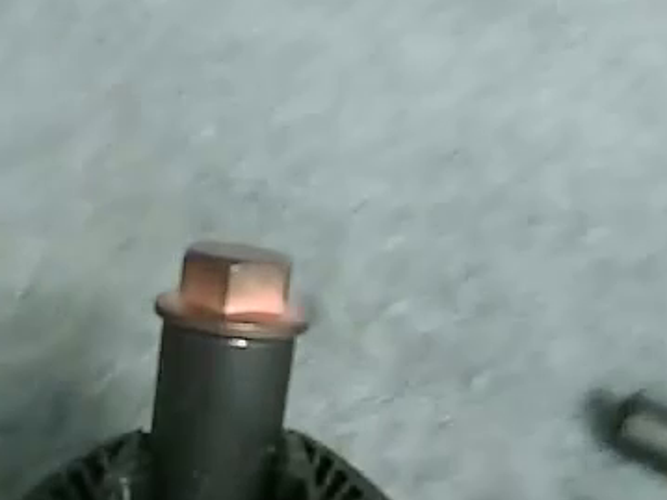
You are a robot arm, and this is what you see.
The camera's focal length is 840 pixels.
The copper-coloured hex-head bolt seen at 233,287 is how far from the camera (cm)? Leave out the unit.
10.3
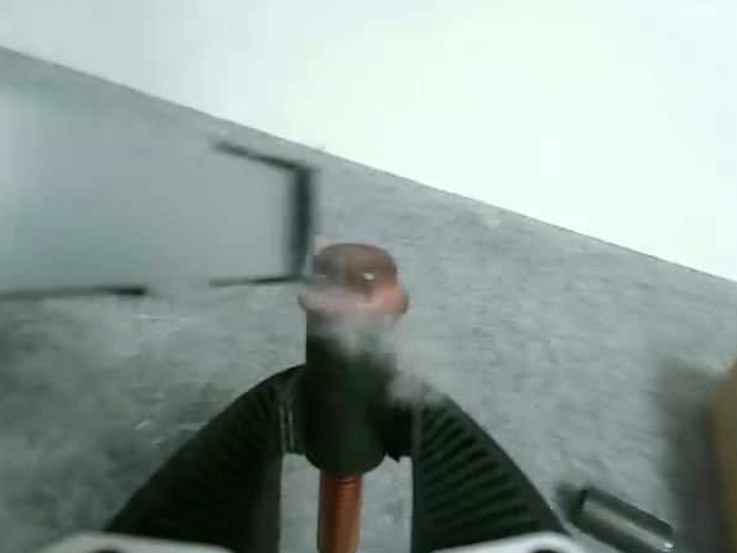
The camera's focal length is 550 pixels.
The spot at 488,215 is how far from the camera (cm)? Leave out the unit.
43.0
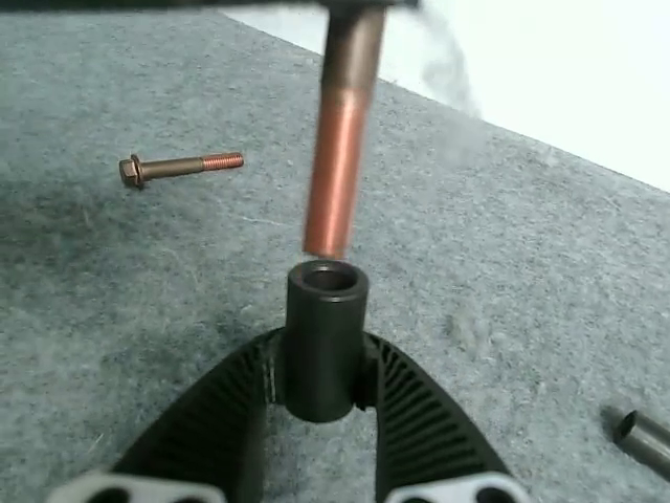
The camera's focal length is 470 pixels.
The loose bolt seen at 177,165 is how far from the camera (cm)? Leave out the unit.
28.9
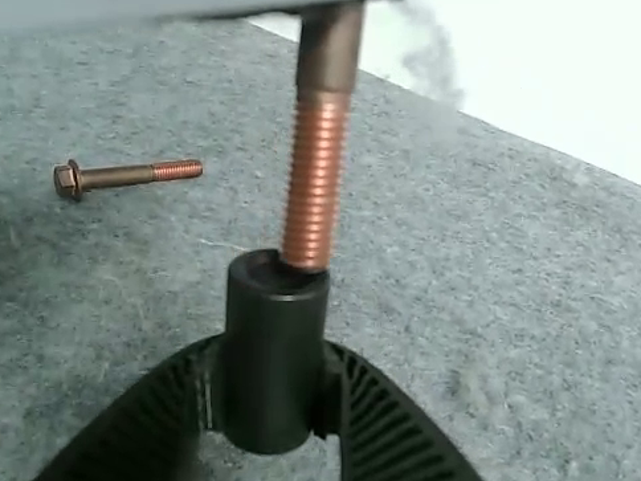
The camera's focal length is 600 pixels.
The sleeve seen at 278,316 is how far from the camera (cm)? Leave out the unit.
9.6
